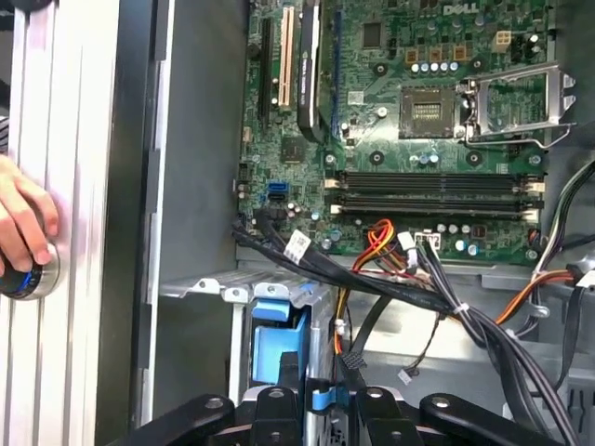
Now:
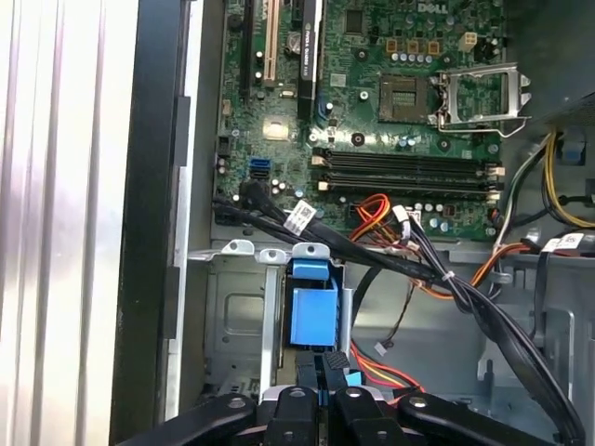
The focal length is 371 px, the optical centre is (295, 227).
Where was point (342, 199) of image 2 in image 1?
[358, 221]
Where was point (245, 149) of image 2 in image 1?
[265, 173]
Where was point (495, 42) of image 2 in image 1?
[534, 38]
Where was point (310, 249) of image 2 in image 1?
[271, 289]
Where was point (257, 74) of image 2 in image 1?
[273, 100]
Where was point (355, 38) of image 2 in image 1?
[373, 52]
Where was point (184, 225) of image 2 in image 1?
[155, 266]
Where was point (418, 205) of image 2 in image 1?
[441, 227]
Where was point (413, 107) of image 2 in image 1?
[437, 120]
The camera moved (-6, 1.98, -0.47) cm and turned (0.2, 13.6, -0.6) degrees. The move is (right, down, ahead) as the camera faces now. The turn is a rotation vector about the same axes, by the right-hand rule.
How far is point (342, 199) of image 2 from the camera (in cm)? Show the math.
Match in image 1: (358, 221)
Lens distortion: small
With the camera's turn undone = (358, 221) rotated by (-0.2, -13.6, 0.6) degrees = (269, 223)
Parallax in x = 269 - 342 = -73 px
Pixels from centre = 269 - 295 = -26 px
Depth = (focal length * move right - pixels from centre * move ahead) / parallax = (371 * (-6) - (-26) * (-0.47)) / (-73) = (-2226 - 12.22) / (-73) = -2238.22 / (-73) = 30.7 cm
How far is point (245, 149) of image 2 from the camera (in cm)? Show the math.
Match in image 1: (265, 173)
Lens distortion: small
With the camera's turn undone = (265, 173) rotated by (-0.2, -13.6, 0.6) degrees = (174, 171)
Parallax in x = 174 - 245 = -71 px
Pixels from centre = 174 - 295 = -121 px
Depth = (focal length * move right - pixels from centre * move ahead) / parallax = (371 * (-6) - (-121) * (-0.47)) / (-71) = (-2226 - 56.87) / (-71) = -2282.87 / (-71) = 32.2 cm
